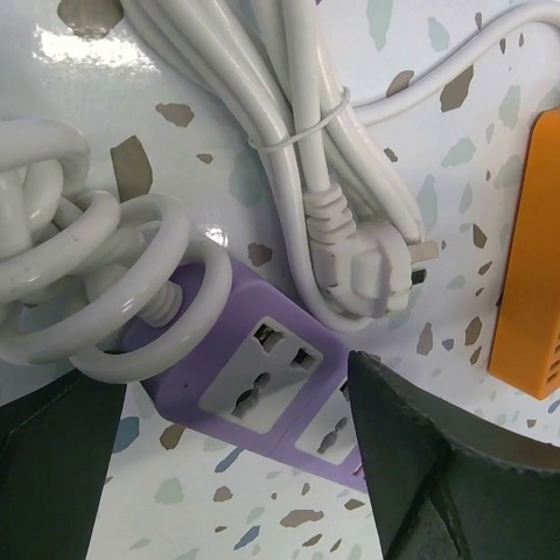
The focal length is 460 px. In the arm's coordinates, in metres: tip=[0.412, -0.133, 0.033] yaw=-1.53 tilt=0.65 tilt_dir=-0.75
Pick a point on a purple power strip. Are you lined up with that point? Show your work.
Purple power strip: at (176, 390)
Where the gripper would land, going straight down: (235, 358)
Error right in the picture ≈ -0.025 m
Error up in the picture ≈ 0.006 m, ignoring height (the point only appears below the landing spot because of the viewpoint)
Picture right, in the arm's axes = (cos(yaw), sin(yaw)) = (cos(-1.53), sin(-1.53)) = (0.041, -0.999)
Picture up, in the arm's axes = (-sin(yaw), cos(yaw)) = (0.999, 0.041)
Move = error right · picture right + error up · picture up = -0.025 · (0.041, -0.999) + 0.006 · (0.999, 0.041) = (0.005, 0.025) m
Target = tip + move = (0.412, -0.133) + (0.005, 0.025) = (0.417, -0.108) m
Distance to move = √(0.005² + 0.025²) = 0.025 m
Lined up (within 0.02 m)? 0.025 ≥ 0.02, so no
